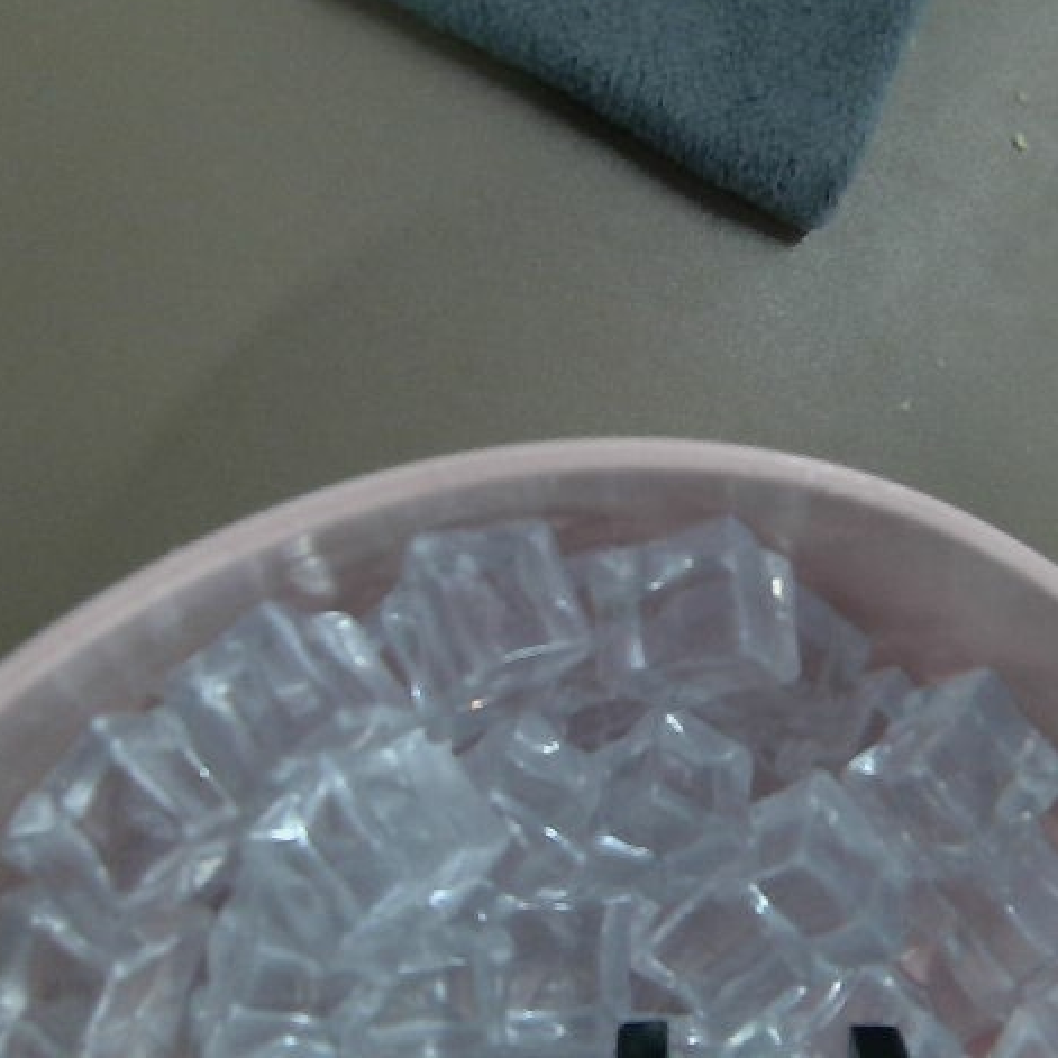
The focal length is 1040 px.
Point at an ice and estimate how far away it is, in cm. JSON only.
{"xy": [699, 643], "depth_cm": 17.3}
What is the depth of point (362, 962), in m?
0.152
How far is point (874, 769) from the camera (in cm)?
17.8
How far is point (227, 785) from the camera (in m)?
0.150
